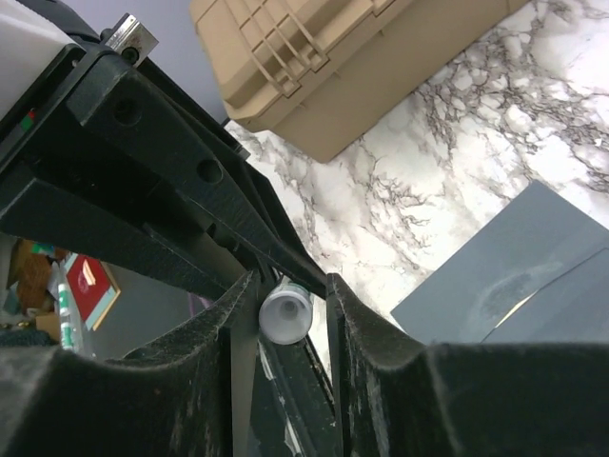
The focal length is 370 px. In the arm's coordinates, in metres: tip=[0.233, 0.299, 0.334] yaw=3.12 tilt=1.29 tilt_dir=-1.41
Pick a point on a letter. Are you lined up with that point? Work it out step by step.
Letter: pixel (521, 307)
Going straight down, the gripper lands at: (294, 280)
Offset right in the image ~ 0.065 m
Offset up in the image ~ 0.025 m, ignoring height (the point only appears below the landing spot because of the viewpoint)
Image right, in the arm's axes = (cos(yaw), sin(yaw)) = (cos(3.12), sin(3.12)) = (-1.000, 0.022)
Image up, in the arm's axes = (-sin(yaw), cos(yaw)) = (-0.022, -1.000)
Move = offset right * image right + offset up * image up = 0.065 * (-1.000, 0.022) + 0.025 * (-0.022, -1.000) = (-0.066, -0.024) m
New position = tip + move = (0.233, 0.299) + (-0.066, -0.024) = (0.167, 0.275) m
Distance to move = sqrt((-0.066)**2 + (-0.024)**2) = 0.070 m
Lined up (within 0.02 m)? 0.070 >= 0.02, so no
